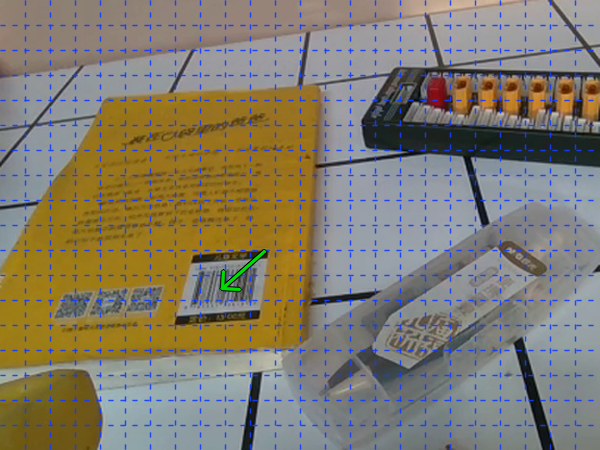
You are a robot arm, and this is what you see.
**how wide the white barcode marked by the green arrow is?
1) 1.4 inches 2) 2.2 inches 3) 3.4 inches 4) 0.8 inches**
1)

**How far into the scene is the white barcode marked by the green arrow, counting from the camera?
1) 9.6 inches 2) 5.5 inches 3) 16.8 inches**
1)

